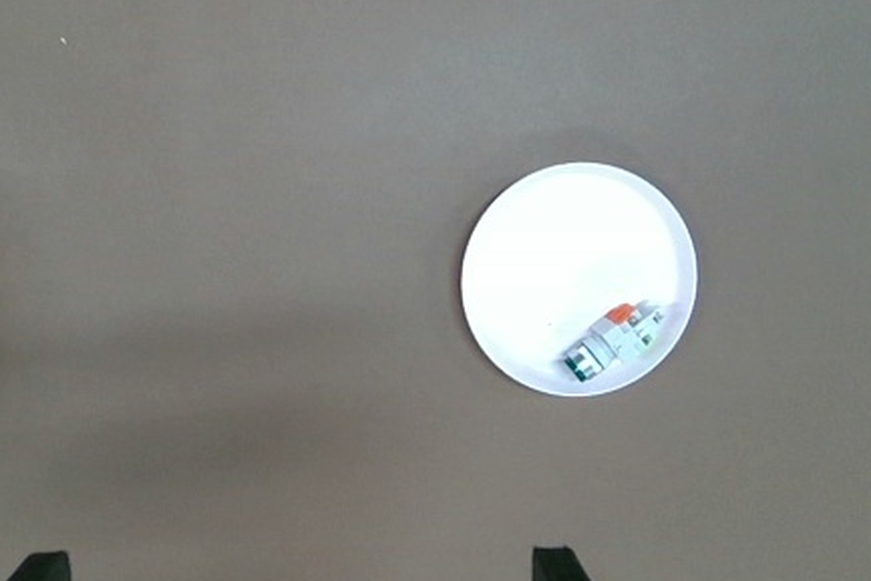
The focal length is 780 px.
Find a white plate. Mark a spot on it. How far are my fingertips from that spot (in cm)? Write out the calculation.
Where the fingertips would meet: at (303, 563), depth ≈ 16.4 cm
White plate: at (580, 238), depth ≈ 61.5 cm
Forward = object depth − fingertip depth = 61.5 − 16.4 = 45.1 cm
Right of the fingertips ≈ 18.9 cm
Down from the fingertips ≈ -9.3 cm
Straight-line distance = √(forward² + right² + down²) = √(45.1² + 18.9² + (-9.3)²) = 49.8 cm
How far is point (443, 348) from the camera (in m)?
0.632
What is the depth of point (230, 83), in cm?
60.8
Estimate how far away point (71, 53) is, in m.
0.605
